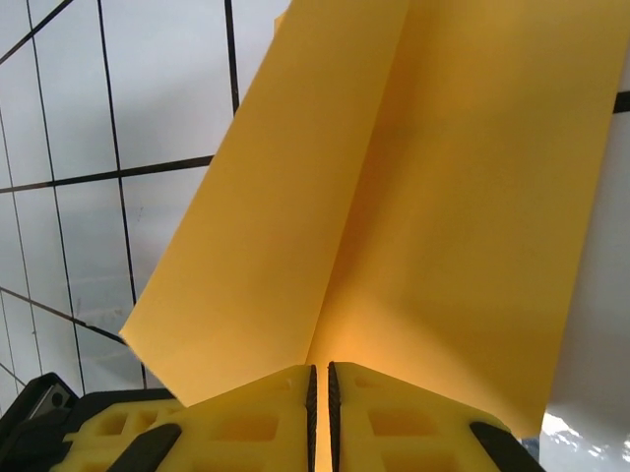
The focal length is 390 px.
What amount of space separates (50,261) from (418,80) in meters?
0.31

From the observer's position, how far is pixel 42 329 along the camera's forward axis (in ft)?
1.11

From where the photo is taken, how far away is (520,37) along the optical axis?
85mm

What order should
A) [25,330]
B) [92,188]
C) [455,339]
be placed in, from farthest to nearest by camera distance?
[25,330], [92,188], [455,339]

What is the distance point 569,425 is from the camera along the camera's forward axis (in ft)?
0.30

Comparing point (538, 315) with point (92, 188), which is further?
point (92, 188)

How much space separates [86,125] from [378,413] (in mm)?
237

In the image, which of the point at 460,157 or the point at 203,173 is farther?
the point at 203,173

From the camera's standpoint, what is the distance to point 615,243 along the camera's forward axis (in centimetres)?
8.0

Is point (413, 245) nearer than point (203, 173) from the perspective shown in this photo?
Yes

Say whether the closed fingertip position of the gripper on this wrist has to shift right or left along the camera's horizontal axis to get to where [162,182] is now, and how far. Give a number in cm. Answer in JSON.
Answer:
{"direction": "left", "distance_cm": 7.4}

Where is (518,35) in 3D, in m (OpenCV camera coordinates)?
(0.045, -0.045, 0.085)

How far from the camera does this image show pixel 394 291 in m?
0.11

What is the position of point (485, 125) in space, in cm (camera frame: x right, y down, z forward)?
(4.0, -2.7, 9.1)

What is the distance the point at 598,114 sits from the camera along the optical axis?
0.259 feet

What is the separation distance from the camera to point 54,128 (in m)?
0.26

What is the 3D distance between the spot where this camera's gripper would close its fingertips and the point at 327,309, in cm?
3.3

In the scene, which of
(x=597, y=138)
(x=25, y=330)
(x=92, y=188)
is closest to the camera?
(x=597, y=138)

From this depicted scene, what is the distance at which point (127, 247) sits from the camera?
0.710 ft

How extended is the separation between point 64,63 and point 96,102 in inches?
1.89

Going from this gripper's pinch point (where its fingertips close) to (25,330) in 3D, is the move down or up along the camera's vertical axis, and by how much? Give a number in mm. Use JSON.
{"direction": "down", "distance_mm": 54}

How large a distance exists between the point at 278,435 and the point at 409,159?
0.07m

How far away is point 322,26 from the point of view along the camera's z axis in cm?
9.1

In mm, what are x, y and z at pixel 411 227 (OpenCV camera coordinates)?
(26, -3, 105)

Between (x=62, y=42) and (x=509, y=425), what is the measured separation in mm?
294

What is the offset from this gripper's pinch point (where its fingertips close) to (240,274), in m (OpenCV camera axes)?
(-0.021, -0.026, 0.004)
